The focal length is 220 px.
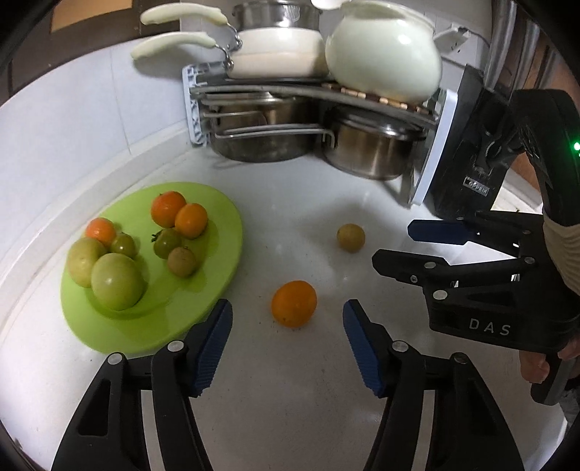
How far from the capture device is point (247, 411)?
117 mm

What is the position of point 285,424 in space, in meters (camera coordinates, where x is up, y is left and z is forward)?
(-0.119, 0.001, 0.112)

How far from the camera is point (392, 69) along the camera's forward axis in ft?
0.54

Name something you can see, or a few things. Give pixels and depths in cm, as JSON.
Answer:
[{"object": "white counter", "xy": [290, 398], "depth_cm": 12.5}]

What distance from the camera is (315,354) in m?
0.15

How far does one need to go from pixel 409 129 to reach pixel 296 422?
35.4cm

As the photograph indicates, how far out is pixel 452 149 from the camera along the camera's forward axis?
0.718 ft

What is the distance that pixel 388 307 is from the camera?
0.18 metres

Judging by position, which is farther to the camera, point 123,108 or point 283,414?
point 123,108

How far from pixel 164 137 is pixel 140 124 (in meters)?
0.06

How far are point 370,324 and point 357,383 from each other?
8.0cm

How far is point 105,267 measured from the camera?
13.5 centimetres

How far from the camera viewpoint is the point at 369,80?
0.617 feet

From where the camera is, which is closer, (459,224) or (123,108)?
(459,224)

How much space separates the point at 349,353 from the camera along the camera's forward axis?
0.488ft

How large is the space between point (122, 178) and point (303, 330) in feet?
1.15

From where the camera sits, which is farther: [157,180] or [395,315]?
[157,180]

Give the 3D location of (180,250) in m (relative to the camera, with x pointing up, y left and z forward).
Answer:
(-0.004, 0.092, 0.175)
